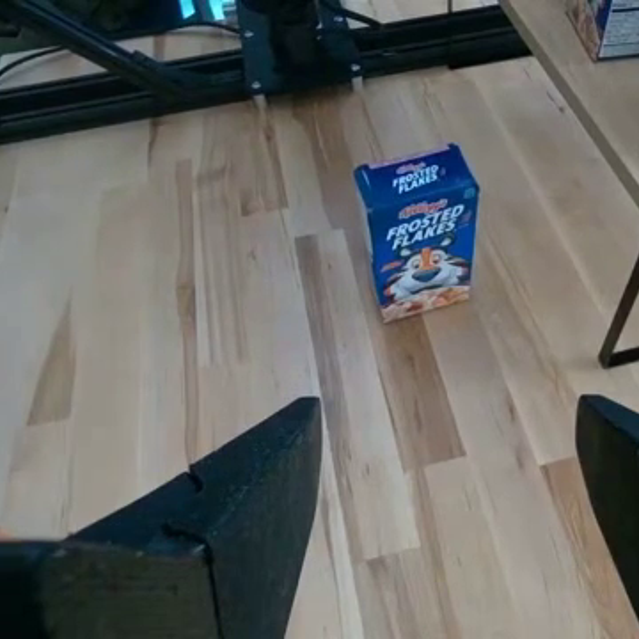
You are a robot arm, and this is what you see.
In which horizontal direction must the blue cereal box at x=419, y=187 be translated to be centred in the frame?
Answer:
Left
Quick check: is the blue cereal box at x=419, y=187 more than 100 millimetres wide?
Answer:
No
